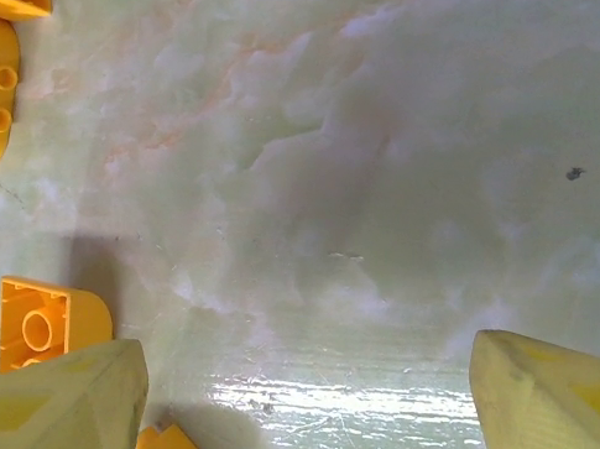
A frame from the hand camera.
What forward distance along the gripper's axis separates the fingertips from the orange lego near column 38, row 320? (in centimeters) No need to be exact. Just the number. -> 5
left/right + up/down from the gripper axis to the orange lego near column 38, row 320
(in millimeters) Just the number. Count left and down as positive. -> [88, 39]
